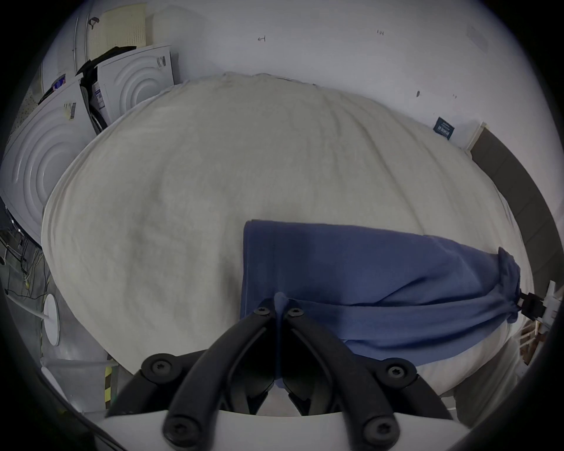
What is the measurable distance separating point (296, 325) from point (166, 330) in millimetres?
109

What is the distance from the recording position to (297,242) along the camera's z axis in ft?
0.464

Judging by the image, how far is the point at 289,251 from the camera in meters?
0.137

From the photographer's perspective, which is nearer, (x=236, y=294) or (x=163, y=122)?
(x=236, y=294)

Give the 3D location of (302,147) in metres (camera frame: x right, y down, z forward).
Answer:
(0.030, -0.121, 0.236)

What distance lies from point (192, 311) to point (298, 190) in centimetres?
15.9

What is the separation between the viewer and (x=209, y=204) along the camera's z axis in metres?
0.165

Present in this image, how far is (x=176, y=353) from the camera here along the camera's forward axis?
8.9 centimetres

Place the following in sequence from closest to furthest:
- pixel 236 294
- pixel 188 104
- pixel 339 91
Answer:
pixel 236 294 → pixel 188 104 → pixel 339 91

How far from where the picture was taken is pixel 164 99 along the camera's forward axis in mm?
403

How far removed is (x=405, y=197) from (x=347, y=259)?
0.163 m

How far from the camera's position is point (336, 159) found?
0.746 feet

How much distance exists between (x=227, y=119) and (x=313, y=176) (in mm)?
225

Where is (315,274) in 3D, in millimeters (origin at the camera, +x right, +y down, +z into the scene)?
(27, 39, 131)

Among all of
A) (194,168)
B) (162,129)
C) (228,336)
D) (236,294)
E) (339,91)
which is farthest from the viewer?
(339,91)

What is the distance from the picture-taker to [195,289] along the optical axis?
0.392 ft

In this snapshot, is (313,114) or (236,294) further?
(313,114)

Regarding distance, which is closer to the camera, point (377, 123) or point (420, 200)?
point (420, 200)

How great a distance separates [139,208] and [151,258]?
75mm

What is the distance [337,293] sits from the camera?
0.127m

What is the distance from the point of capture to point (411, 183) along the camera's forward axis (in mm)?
228

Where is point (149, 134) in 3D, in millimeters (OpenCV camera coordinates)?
(-286, -199, 249)

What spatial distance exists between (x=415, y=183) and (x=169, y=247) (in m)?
0.372
